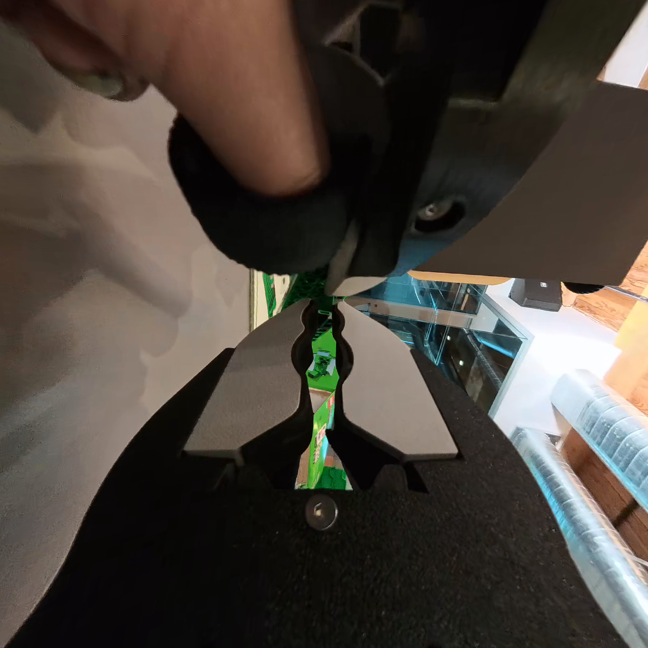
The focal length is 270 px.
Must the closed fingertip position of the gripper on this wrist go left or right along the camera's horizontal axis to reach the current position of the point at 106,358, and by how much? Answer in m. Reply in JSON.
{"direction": "left", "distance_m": 0.087}

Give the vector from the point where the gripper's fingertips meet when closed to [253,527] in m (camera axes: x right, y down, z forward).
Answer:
(-0.012, 0.045, -0.096)

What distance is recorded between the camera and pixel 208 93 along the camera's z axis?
3.4cm

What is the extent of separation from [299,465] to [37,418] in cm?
43.5

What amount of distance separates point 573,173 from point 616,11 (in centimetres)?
59.1

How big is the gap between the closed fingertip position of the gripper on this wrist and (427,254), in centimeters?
8.8

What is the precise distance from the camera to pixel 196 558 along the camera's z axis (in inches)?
1.72

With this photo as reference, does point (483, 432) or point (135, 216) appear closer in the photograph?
point (483, 432)

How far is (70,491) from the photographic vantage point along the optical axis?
10.3 cm

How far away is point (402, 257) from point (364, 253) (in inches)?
0.43

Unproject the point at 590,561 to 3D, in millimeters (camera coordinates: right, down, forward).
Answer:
(1950, 1740, 1989)

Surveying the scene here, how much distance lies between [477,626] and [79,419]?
0.425 feet

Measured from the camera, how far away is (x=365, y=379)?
8.3 centimetres

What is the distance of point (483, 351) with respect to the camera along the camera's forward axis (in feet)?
14.500

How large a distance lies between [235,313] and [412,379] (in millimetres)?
165

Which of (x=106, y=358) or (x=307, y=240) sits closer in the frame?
(x=307, y=240)

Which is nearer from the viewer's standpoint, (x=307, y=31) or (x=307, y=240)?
(x=307, y=31)

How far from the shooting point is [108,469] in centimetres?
11.8

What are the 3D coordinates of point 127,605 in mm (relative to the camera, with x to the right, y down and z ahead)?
(-28, 41, 39)

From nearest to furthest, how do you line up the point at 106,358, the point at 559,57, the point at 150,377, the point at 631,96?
the point at 559,57
the point at 106,358
the point at 150,377
the point at 631,96

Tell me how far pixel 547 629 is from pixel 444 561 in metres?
0.014

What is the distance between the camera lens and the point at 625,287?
2858 mm

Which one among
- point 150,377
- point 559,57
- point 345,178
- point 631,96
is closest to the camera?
point 559,57

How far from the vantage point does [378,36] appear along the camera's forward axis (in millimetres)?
65

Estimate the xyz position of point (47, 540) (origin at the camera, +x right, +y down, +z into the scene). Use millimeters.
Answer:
(-99, 77, 97)

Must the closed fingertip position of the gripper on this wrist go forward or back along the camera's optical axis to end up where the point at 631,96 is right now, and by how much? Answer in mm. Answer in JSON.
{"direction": "forward", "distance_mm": 249}

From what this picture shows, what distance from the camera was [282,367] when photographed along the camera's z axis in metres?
0.087
